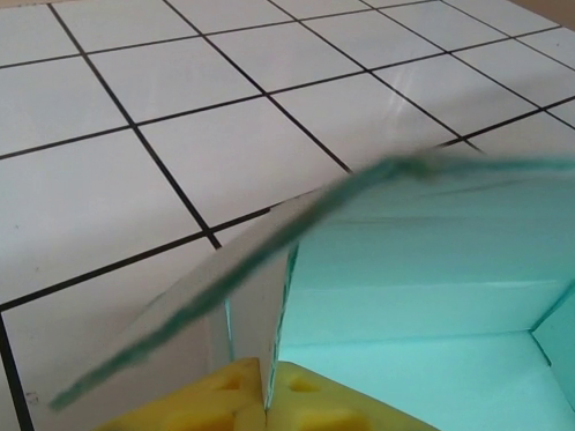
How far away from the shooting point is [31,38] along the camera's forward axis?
0.337m

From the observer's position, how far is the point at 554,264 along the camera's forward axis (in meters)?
0.165

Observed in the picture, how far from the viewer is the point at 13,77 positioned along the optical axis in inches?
11.68

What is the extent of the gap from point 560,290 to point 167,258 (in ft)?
0.548

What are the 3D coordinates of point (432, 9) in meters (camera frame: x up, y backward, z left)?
(0.221, -0.502, -0.155)

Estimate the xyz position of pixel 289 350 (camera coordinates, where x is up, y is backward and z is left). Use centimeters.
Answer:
(-5.5, -18.8, 0.0)

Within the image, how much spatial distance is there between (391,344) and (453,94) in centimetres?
24.8

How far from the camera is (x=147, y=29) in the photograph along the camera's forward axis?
37.4 centimetres

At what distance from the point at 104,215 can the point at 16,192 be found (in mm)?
49

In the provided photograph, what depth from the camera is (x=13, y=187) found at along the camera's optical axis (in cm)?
22.8

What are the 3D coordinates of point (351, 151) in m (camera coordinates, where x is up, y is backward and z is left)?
(0.041, -0.296, -0.040)

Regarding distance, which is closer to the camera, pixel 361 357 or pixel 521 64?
pixel 361 357

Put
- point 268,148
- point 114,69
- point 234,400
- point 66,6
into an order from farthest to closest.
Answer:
point 66,6 > point 114,69 > point 268,148 > point 234,400

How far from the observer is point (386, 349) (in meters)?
0.196

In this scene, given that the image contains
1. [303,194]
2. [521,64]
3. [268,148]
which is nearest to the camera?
[303,194]

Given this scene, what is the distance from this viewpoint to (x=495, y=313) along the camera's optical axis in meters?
0.194

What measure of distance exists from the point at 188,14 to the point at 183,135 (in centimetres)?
18.3

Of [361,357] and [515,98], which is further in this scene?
[515,98]

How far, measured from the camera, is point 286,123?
308 millimetres

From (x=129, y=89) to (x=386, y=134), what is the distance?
17.8 centimetres

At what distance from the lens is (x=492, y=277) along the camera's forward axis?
172 millimetres

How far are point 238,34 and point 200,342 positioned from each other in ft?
0.962
